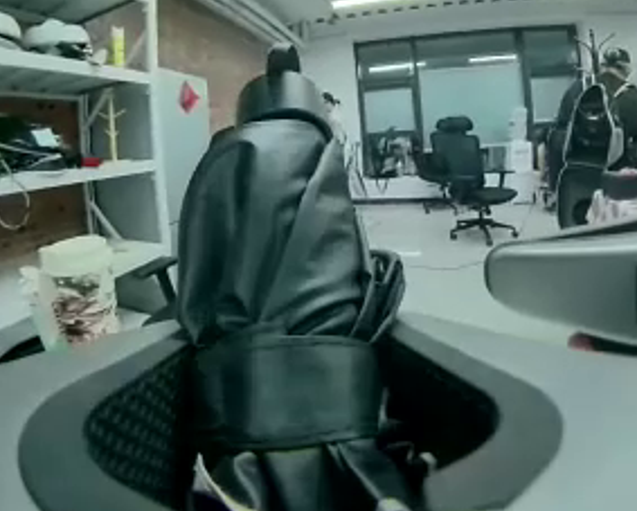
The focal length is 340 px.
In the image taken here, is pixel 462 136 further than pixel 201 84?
Yes

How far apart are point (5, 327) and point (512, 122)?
17.184 ft

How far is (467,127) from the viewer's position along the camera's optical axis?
11.052 ft

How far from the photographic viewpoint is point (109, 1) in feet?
3.67

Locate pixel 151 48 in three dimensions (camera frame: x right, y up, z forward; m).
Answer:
(-0.784, 0.933, 1.259)

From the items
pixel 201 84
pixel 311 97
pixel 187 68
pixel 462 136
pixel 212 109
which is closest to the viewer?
pixel 311 97

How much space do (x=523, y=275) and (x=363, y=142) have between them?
16.561 ft

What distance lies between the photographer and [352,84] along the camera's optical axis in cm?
453.1

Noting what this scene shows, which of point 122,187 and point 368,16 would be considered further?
point 368,16

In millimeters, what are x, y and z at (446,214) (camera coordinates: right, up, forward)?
(1591, 450, 4141)

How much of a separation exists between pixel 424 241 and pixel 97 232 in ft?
9.26

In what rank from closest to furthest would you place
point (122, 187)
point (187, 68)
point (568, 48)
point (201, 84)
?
point (122, 187), point (201, 84), point (187, 68), point (568, 48)

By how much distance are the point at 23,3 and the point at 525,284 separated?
2.00 meters

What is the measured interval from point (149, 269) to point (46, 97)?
1127mm

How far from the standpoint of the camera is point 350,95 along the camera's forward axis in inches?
180.93

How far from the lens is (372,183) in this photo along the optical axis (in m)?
4.87

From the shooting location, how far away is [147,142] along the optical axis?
55.97 inches

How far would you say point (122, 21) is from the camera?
1.69 m

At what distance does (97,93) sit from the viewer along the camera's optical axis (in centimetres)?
144.9

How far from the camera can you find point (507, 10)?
3745mm

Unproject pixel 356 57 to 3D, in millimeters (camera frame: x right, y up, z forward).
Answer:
(634, 2898, 4456)

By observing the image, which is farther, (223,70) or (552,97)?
(552,97)

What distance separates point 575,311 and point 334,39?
529.8 cm
